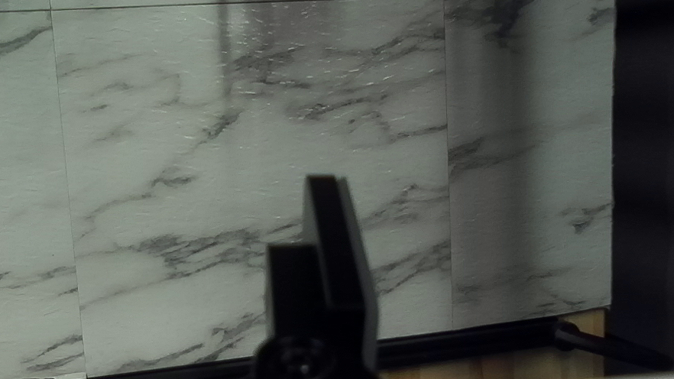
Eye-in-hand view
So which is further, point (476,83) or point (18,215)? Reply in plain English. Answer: Between point (476,83) and point (18,215), the one lying at greater depth is point (476,83).
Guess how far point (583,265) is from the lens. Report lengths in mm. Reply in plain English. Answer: The distance between the lens and point (583,265) is 748 mm.
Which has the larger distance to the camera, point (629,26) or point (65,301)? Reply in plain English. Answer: Of point (629,26) and point (65,301), the camera is farther from point (629,26).
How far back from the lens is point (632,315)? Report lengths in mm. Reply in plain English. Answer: In camera coordinates, point (632,315) has a depth of 940 mm.
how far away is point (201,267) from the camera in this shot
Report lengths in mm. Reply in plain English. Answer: Point (201,267) is at a depth of 627 mm.
